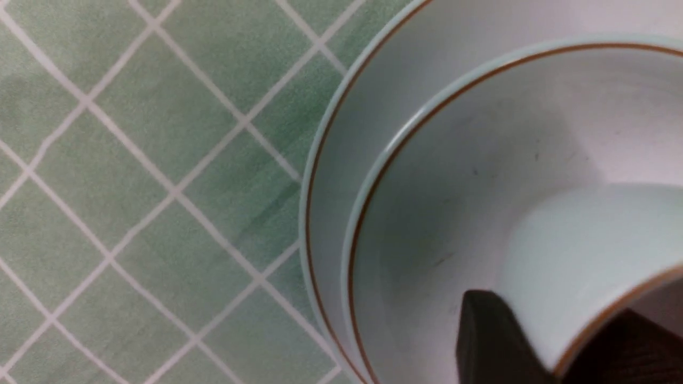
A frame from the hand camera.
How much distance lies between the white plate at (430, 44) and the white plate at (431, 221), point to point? 5.8 centimeters.
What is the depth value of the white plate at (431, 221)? 16.6 centimeters.
